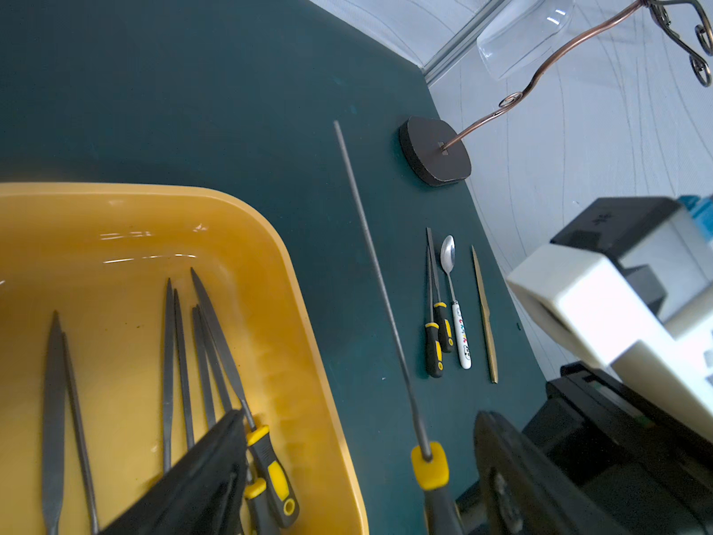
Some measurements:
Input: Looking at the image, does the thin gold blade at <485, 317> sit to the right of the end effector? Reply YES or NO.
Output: YES
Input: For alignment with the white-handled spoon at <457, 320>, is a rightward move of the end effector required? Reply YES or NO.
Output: YES
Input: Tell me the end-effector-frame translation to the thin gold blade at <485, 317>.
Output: 19.4 cm to the right, 20.8 cm down and 33.0 cm forward
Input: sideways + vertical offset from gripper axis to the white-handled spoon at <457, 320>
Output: 12.7 cm to the right and 17.1 cm down
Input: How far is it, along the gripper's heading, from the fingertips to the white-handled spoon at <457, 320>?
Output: approx. 27.4 cm
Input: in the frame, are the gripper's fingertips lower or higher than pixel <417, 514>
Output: higher
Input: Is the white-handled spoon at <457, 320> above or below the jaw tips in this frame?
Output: above
